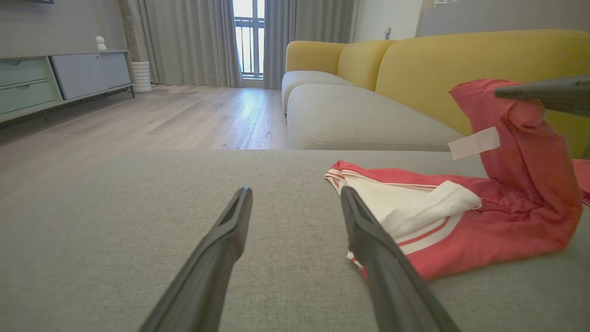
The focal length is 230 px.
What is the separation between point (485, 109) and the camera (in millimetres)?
262

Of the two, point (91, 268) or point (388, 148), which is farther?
point (388, 148)

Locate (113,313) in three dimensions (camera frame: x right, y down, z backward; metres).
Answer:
(-0.138, 0.105, -0.163)

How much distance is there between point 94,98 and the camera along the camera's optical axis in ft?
7.634

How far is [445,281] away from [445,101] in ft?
3.010

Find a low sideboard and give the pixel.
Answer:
(60, 78)

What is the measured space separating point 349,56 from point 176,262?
2414 millimetres

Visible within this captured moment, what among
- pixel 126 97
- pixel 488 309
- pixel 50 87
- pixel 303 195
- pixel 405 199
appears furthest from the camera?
pixel 126 97

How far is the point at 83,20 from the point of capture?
6.951 feet

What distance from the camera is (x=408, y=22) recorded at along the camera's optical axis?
1726 mm

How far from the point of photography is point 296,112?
1.008 m

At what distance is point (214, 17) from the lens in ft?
10.197

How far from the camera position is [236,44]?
3.282m

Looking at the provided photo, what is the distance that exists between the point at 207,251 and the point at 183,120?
2063mm

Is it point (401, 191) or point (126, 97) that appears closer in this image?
point (401, 191)

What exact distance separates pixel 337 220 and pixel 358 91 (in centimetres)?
123.5

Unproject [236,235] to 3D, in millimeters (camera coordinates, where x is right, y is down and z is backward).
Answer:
(-21, 21, -80)

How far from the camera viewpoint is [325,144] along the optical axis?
63.6 centimetres
